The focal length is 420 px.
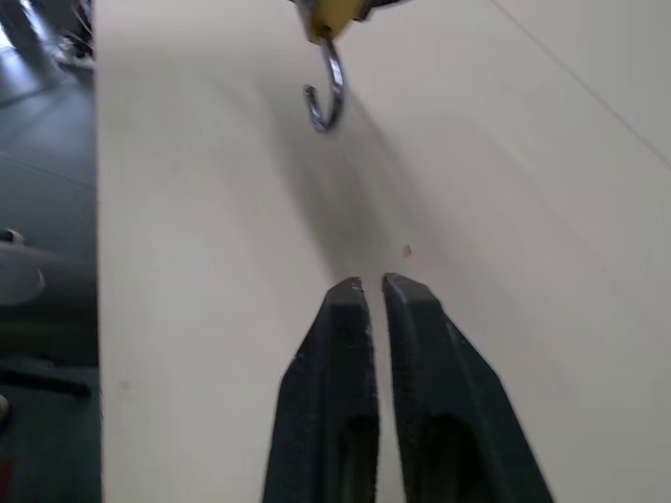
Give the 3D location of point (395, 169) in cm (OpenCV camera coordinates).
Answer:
(4.4, -5.5, 27.8)

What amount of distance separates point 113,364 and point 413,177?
0.205 m

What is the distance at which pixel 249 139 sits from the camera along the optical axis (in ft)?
0.933

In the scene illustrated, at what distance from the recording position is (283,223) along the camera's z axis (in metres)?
0.247

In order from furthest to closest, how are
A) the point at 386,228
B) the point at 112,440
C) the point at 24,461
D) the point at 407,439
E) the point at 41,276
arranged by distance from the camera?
1. the point at 24,461
2. the point at 41,276
3. the point at 386,228
4. the point at 112,440
5. the point at 407,439

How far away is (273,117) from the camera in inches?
11.74

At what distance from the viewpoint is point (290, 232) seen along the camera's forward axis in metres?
0.244

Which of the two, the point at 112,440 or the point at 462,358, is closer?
the point at 462,358

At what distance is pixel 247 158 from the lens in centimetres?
27.5

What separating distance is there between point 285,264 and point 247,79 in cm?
17.2

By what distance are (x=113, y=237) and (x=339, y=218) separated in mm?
132

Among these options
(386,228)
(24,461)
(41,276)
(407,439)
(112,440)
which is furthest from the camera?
(24,461)

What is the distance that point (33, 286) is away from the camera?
330 millimetres

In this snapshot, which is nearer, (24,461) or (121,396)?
(121,396)

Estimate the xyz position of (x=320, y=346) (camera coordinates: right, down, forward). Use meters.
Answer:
(-0.002, 0.017, 0.072)

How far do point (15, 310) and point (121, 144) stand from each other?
6.26 inches

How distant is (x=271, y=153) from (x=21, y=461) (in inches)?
35.70

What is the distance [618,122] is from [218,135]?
0.310m

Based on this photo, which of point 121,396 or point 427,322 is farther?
point 121,396

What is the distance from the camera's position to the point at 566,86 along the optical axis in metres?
0.349

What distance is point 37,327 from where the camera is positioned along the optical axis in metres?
0.332

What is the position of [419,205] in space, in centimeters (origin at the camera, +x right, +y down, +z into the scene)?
(5.7, -2.8, 26.2)

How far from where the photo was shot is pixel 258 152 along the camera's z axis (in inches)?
10.96
